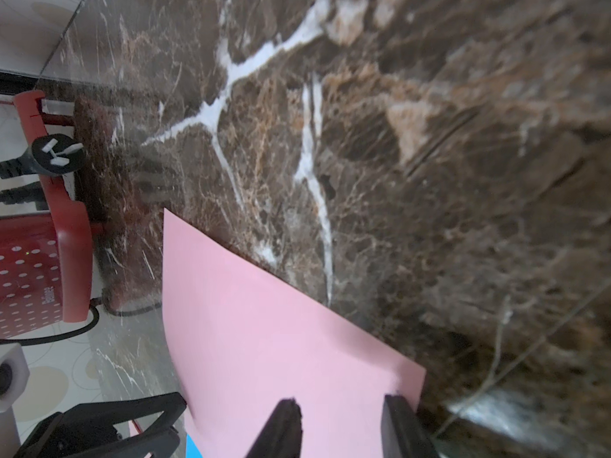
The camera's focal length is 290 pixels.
How far back from the lens is the pink paper at x=260, y=346 (m)?
Answer: 0.145 m.
Which way to the pink paper at x=260, y=346 from the tool tip, left or right?
Answer: The pink paper at x=260, y=346? left.
